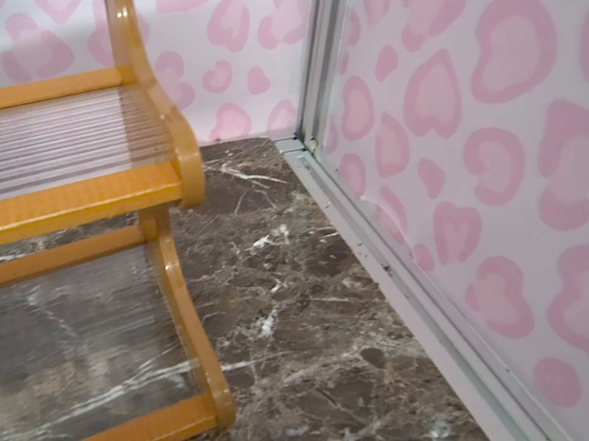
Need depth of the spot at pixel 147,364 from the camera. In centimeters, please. 28.2 centimeters
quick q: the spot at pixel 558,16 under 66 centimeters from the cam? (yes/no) yes
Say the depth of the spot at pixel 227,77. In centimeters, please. 53.0 centimeters
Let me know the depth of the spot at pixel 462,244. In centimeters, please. 42.9 centimeters
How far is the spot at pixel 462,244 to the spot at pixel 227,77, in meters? 0.321 meters
